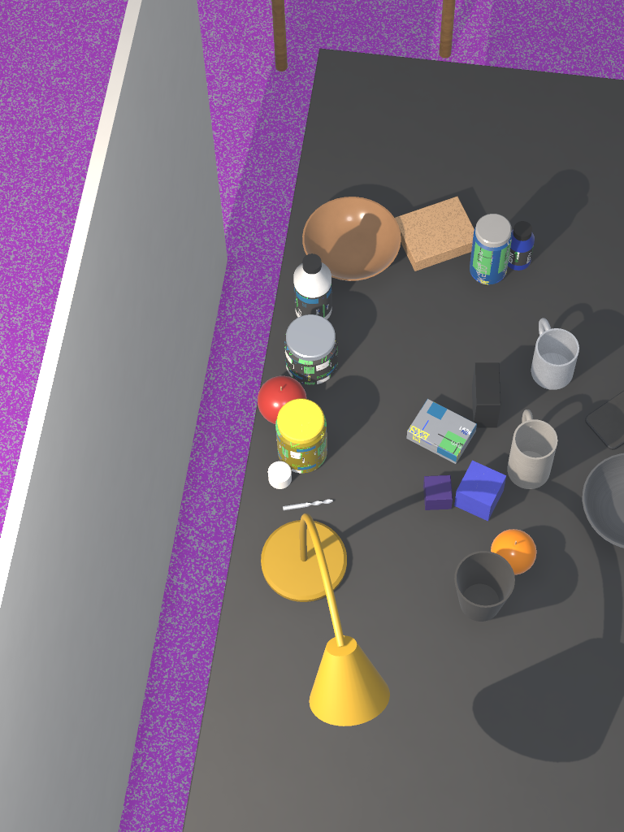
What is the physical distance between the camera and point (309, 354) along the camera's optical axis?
9.024ft

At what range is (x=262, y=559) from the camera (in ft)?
8.813

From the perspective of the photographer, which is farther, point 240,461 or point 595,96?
point 240,461

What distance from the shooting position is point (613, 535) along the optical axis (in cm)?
269.6

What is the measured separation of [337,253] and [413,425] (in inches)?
13.82

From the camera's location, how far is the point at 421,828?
2.516 metres

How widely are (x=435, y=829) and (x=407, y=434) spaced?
617 millimetres

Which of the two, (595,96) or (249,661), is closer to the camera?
(249,661)

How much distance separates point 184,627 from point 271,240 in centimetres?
90.9

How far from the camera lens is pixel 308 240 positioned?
2.919m

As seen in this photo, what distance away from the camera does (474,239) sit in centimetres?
282.1

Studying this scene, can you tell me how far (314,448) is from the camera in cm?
268.7

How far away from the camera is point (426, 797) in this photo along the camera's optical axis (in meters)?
2.536

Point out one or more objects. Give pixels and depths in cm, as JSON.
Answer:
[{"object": "box", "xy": [441, 431], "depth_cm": 276.0}, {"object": "jar", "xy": [301, 435], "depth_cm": 266.1}]

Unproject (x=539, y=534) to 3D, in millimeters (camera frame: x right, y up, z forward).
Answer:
(350, -182, 2712)

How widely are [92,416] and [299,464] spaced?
33.6 centimetres

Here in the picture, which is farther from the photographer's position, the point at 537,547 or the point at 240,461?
the point at 240,461

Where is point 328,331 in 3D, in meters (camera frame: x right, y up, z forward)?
(0.026, 0.133, 2.768)
